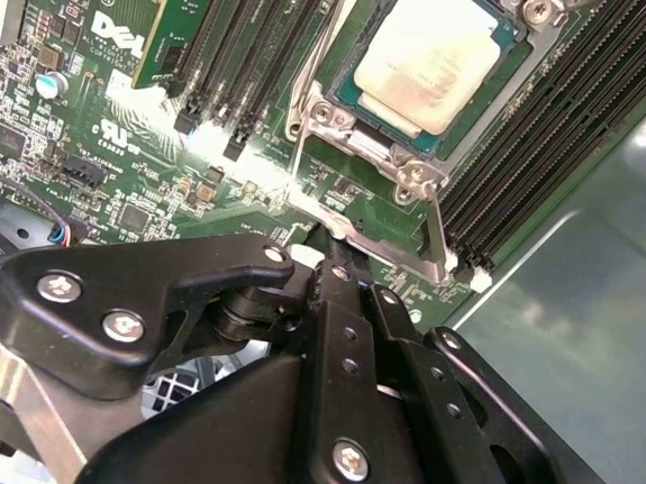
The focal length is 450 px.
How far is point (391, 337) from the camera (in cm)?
10.6
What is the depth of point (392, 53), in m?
0.160
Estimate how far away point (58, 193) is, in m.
0.200
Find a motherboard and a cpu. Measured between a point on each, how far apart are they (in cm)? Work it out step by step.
Motherboard: at (118, 169), depth: about 19.3 cm
Cpu: at (427, 63), depth: about 16.2 cm
Difference across the image: about 13.0 cm
Depth difference = 19.3 - 16.2 = 3.1 cm
Distance = sqrt(difference across the image^2 + depth difference^2) = sqrt(13.0^2 + 3.1^2) = 13.4 cm
